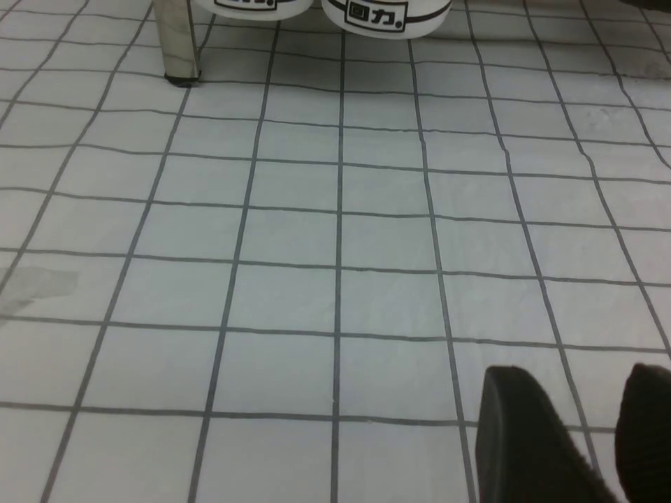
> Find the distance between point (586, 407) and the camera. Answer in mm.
249 millimeters.
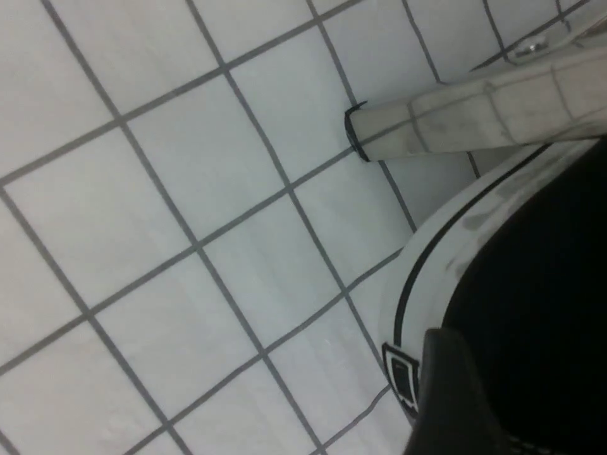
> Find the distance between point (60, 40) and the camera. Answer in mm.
180 millimeters.
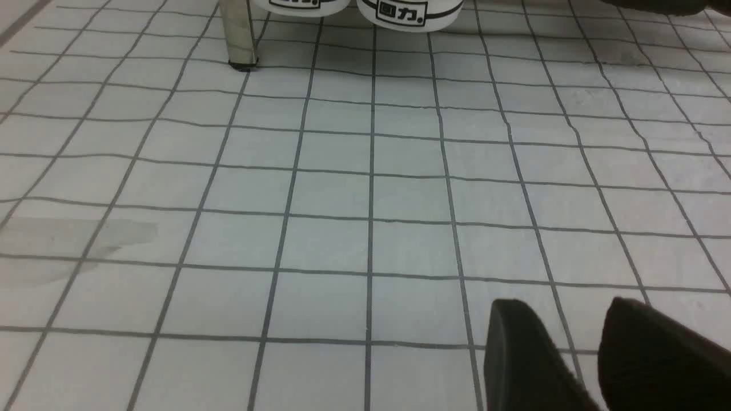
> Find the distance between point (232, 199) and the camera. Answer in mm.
298 millimeters.
